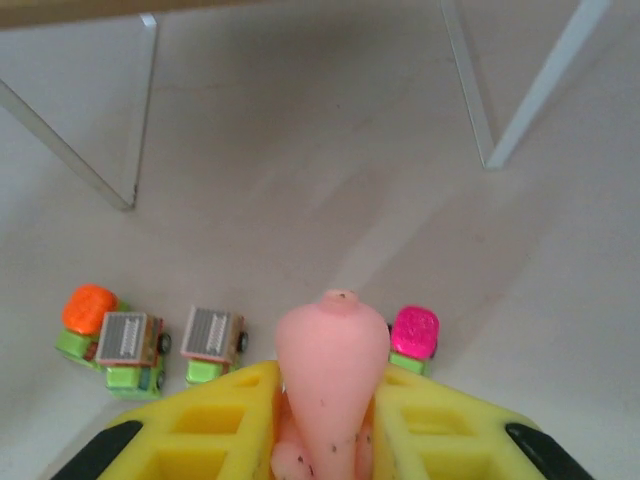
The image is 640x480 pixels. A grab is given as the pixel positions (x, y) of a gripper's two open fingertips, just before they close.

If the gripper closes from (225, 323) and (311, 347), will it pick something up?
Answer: No

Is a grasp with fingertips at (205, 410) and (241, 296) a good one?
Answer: Yes

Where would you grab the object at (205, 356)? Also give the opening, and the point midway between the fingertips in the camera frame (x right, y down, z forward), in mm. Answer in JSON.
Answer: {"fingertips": [[218, 392], [219, 307]], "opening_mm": 53, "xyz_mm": [-63, 69, 249]}

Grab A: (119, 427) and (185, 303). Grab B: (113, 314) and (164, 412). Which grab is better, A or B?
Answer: A

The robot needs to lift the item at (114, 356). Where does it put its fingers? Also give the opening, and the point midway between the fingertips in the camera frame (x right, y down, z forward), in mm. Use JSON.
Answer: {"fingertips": [[120, 417], [159, 302]], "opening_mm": 72, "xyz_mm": [-113, 75, 250]}

